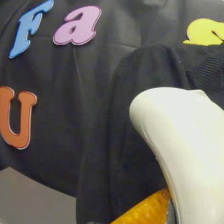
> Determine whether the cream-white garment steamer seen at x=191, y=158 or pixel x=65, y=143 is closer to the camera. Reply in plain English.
The cream-white garment steamer seen at x=191, y=158 is nearer.
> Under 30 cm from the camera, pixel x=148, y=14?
No.
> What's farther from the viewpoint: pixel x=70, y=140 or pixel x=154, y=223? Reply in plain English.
Pixel x=70, y=140 lies farther out.
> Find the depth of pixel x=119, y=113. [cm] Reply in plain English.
It's roughly 18 cm from the lens.
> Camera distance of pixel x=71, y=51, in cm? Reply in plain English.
It's about 68 cm away.
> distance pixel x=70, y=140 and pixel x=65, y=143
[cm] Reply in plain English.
Somewhere around 3 cm.
